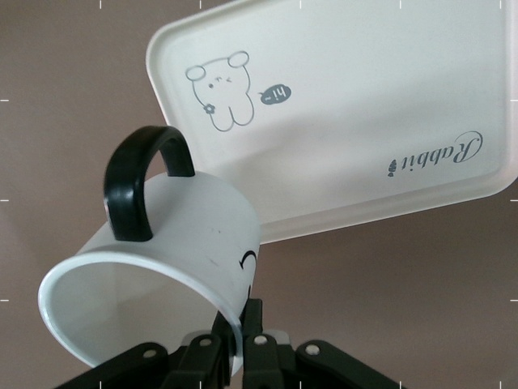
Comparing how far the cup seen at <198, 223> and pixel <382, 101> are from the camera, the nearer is the cup seen at <198, 223>.
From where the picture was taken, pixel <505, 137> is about 27.9 cm away.
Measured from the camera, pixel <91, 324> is 15.2 cm away.
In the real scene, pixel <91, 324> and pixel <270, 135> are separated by 20.9 cm, point to point.
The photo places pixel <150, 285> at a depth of 19.1 cm.
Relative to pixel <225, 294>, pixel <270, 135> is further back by 17.1 cm.
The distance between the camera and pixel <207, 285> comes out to 11.8 cm.
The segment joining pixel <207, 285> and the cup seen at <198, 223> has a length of 3.0 cm.
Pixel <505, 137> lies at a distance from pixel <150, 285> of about 31.9 cm.
